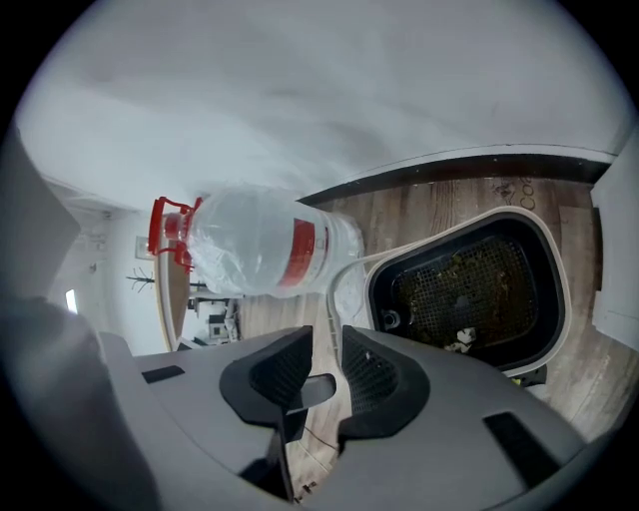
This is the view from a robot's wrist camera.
[request] For this image, is pixel (200, 320) less than 4000 mm away from the camera?
A: Yes B: No
[reply] A: Yes
[request] How far into the scene is pixel (373, 188), counting from the camera?
A: 202 mm B: 423 mm C: 612 mm D: 292 mm
[reply] B: 423 mm
[request] How far does the camera sit from pixel (229, 318)?
A: 3914 mm B: 954 mm C: 1932 mm D: 471 mm
[reply] C: 1932 mm
[request] How far is pixel (352, 161) from where the picture was taken?
A: 330 mm B: 664 mm C: 1334 mm D: 164 mm
[reply] A: 330 mm
[request] How far is pixel (365, 342) from pixel (373, 188)?
A: 441 mm B: 218 mm
[reply] A: 441 mm
[request] Looking at this photo, would you say pixel (428, 200) is nearer to the camera than pixel (365, 342)?
A: Yes B: No
[reply] B: No
[request] Next, the distance between pixel (200, 320) and pixel (335, 161).
A: 3789 mm B: 8329 mm
[reply] A: 3789 mm
[request] Give me the direct distance from pixel (428, 200) to pixel (229, 318).
A: 2582 mm B: 1374 mm
[reply] A: 2582 mm
